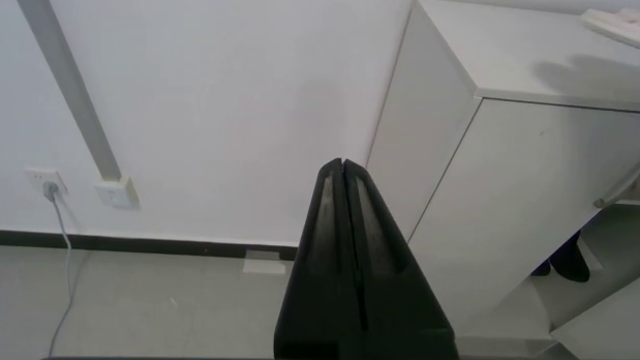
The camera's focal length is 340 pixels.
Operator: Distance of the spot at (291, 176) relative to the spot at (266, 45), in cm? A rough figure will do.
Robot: 30 centimeters
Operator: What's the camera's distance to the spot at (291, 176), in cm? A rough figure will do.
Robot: 76 centimeters
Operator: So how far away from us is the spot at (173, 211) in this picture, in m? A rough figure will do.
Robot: 0.84 meters
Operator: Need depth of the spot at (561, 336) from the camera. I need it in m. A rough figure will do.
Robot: 0.77 meters
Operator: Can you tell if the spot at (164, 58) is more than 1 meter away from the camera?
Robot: nope
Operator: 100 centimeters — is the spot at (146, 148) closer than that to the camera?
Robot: yep
